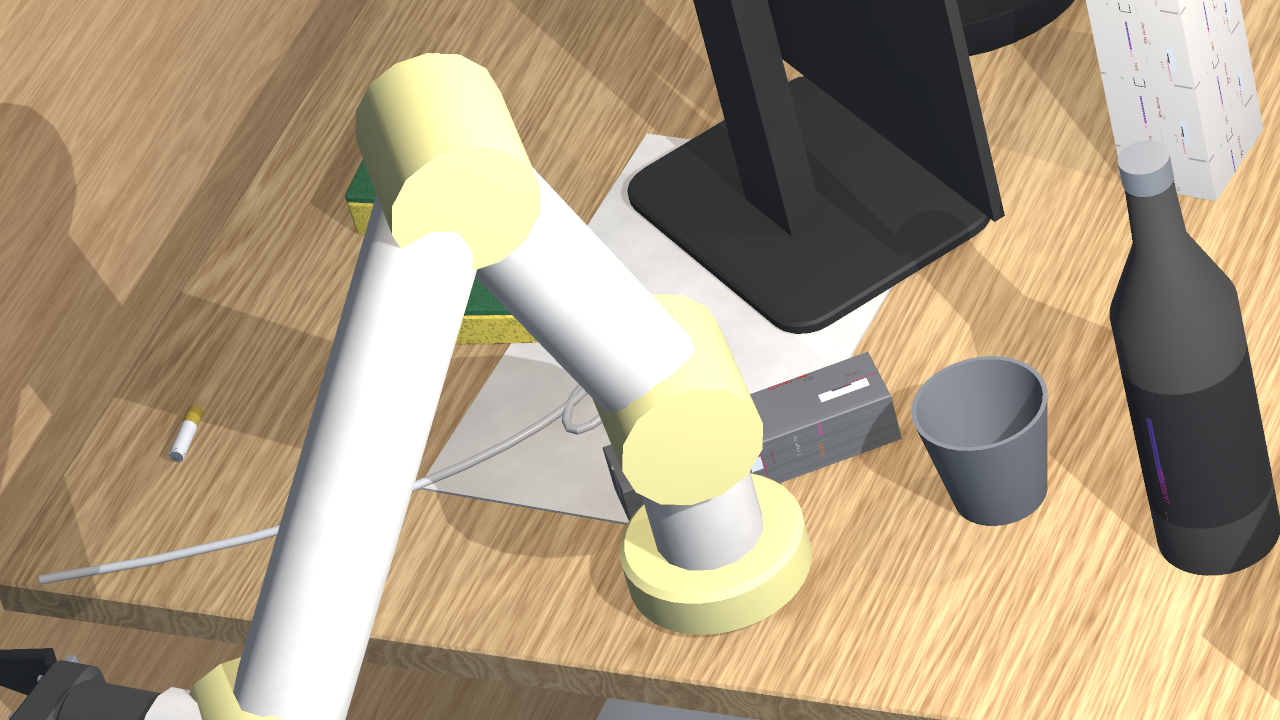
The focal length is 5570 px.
<question>Depth to the cup at (987,436), please.</question>
<answer>About 3.46 meters from the camera.</answer>
<question>Depth to the battery at (186,433), please.</question>
<answer>About 3.65 meters from the camera.</answer>
<question>Depth to the monitor at (815,166), please.</question>
<answer>About 3.71 meters from the camera.</answer>
<question>Depth to the point at (877,23), please.</question>
<answer>About 3.41 meters from the camera.</answer>
<question>Depth to the point at (22,157), please.</question>
<answer>About 3.72 meters from the camera.</answer>
<question>Depth to the point at (1219,132), please.</question>
<answer>About 3.60 meters from the camera.</answer>
